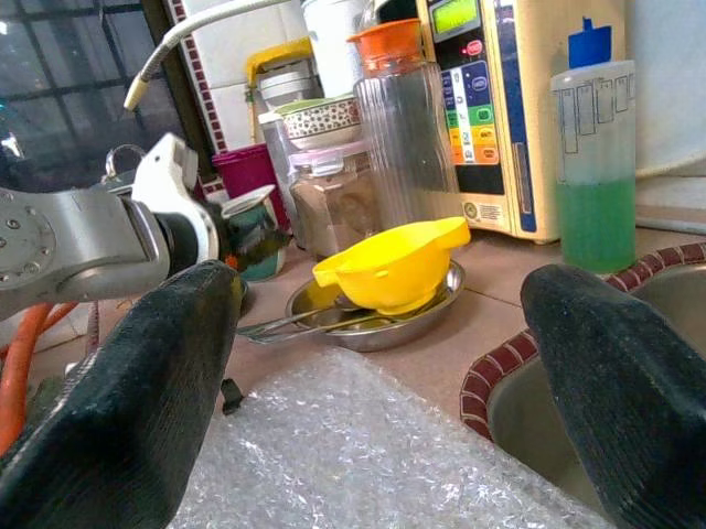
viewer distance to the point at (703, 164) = 0.44 meters
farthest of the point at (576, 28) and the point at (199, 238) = the point at (576, 28)
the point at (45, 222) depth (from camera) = 0.20 meters
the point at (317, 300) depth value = 0.42 meters
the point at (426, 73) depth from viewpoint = 0.44 meters
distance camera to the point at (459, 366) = 0.30 meters
